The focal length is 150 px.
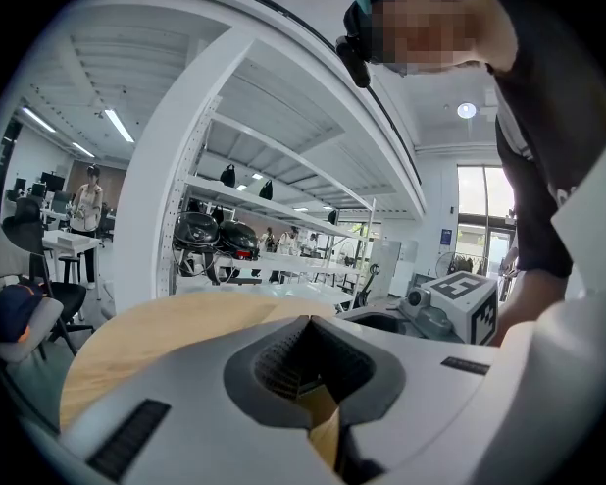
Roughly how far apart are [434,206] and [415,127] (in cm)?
245.7

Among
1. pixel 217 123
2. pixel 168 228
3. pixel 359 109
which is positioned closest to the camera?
pixel 168 228

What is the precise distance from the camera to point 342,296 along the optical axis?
179.8 centimetres

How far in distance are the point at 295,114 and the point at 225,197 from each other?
1.601 metres

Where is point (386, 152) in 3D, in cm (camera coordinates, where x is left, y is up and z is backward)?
(-120.0, 129.1, -175.9)

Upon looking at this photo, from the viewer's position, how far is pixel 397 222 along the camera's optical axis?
163.96 inches

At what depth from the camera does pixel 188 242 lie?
727 mm

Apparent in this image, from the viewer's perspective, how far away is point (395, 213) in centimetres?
419.2

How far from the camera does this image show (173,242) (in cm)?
72.4

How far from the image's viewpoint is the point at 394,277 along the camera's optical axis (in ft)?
12.643

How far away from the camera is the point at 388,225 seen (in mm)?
4362

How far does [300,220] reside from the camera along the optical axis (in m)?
1.356

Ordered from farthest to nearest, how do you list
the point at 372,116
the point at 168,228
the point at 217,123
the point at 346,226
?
the point at 346,226, the point at 372,116, the point at 217,123, the point at 168,228

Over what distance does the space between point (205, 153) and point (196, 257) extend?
1037mm

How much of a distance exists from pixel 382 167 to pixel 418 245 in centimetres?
293.3

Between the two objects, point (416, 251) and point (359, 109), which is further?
point (416, 251)

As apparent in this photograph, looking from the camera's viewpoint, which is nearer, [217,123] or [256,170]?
[217,123]

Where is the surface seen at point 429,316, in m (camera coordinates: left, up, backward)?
(-0.138, -0.083, -0.124)

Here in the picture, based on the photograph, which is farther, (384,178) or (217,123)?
(384,178)

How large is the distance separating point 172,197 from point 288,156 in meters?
0.837

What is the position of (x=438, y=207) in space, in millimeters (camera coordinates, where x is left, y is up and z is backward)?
(-3882, 986, -3283)

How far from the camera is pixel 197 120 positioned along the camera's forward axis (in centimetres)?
60.7

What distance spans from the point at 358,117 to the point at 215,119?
146.3 centimetres
